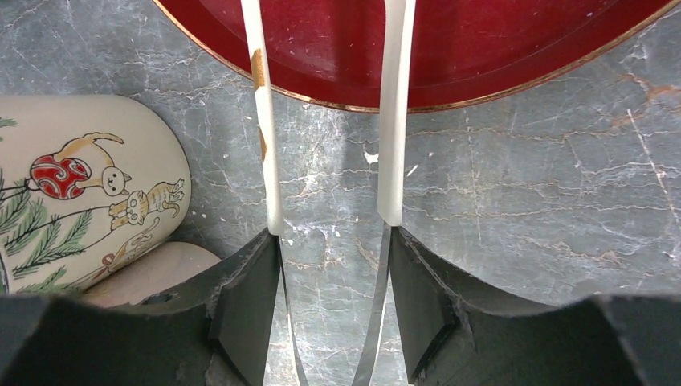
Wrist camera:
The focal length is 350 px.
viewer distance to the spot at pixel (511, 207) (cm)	18.5
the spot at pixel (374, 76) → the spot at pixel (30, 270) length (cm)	16.8
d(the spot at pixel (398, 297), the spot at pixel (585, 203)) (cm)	12.0
